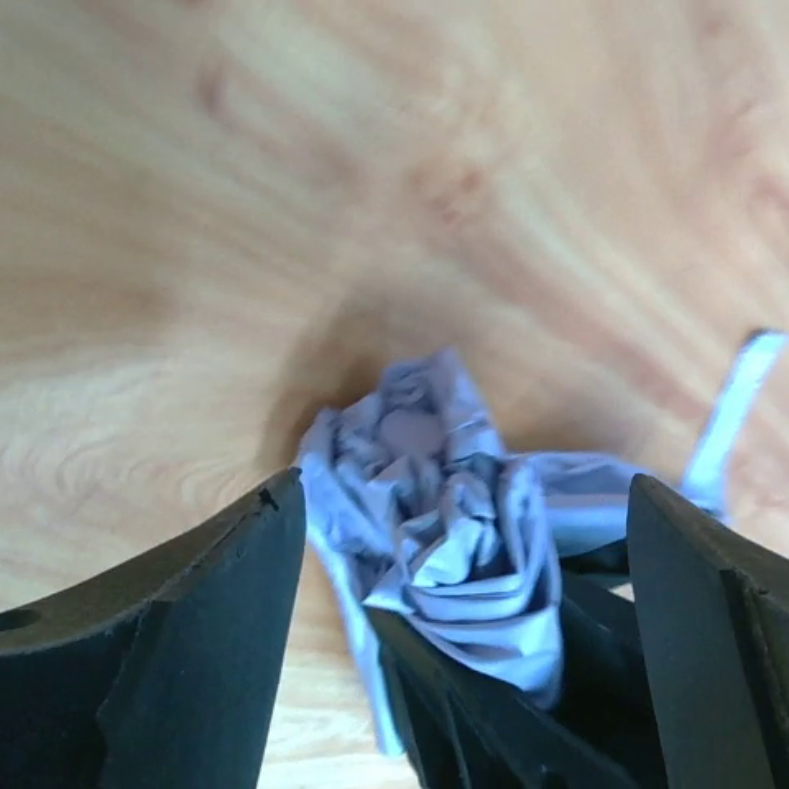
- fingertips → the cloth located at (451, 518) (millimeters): 32
